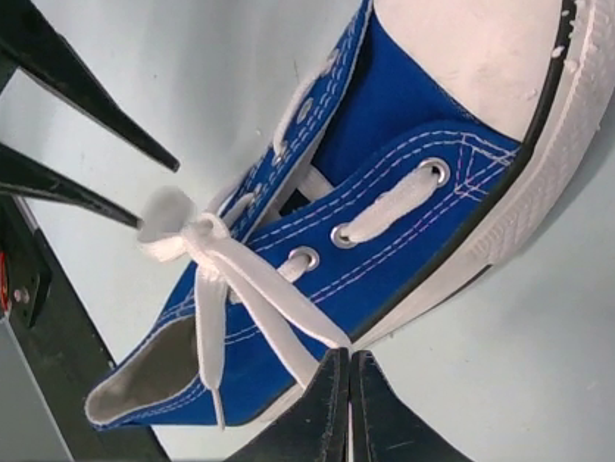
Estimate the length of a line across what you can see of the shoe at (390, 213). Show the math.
True span ≈ 8.2 cm
Opposite edges: (287, 109), (463, 287)
Span in the image = √((463 − 287)² + (287 − 109)²) = 250 px
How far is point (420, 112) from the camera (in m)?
0.164
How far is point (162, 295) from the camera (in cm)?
35.1
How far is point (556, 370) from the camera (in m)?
0.191
